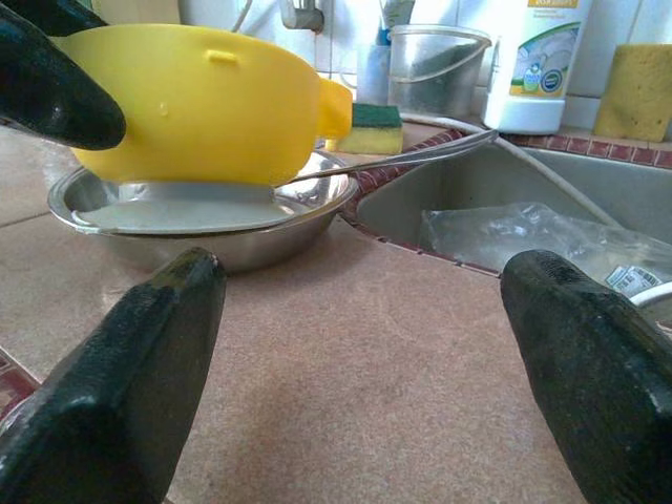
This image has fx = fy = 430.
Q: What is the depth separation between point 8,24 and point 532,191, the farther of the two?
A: It's 352 mm farther away.
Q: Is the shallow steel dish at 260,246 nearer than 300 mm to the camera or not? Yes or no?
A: Yes.
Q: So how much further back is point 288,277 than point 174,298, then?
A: Roughly 114 mm farther from the camera.
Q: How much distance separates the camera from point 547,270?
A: 85 mm.
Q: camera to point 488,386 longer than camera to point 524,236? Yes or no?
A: No.
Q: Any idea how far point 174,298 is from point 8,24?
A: Around 90 mm, point to point.
